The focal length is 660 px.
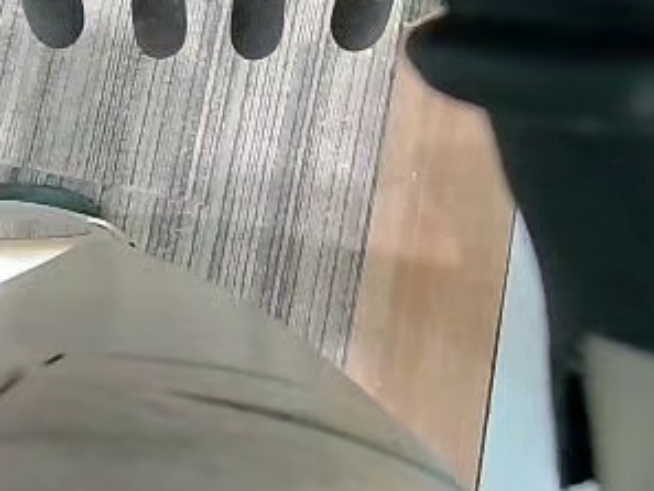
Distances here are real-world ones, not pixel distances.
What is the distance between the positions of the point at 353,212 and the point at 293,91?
0.368ft

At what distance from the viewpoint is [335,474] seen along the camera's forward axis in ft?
0.345

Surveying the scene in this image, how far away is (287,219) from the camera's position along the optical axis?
1.779 ft

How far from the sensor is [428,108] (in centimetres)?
57.3

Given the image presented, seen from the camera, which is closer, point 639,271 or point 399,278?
point 639,271

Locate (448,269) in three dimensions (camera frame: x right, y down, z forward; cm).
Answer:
(8.9, 1.6, 52.9)

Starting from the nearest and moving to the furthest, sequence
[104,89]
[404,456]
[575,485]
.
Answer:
[575,485]
[404,456]
[104,89]

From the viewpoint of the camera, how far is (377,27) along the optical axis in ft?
0.523

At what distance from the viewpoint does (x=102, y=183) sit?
1.600 ft

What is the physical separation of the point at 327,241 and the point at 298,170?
6.3 cm

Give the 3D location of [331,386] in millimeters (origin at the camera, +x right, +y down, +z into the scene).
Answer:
(0, 23, 115)

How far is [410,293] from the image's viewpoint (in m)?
0.562

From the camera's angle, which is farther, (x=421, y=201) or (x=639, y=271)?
(x=421, y=201)

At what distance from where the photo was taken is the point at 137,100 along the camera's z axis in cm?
49.2

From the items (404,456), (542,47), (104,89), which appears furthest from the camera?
(104,89)

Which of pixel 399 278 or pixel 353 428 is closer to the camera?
pixel 353 428

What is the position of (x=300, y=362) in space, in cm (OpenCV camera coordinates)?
(-0.6, 2.3, 13.6)

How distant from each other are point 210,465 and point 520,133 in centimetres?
6.5

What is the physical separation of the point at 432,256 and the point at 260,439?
0.443m

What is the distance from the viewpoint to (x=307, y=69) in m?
0.539

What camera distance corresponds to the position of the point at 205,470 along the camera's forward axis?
0.098 meters

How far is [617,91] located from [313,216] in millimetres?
497

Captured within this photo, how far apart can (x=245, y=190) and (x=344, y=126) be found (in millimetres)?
101
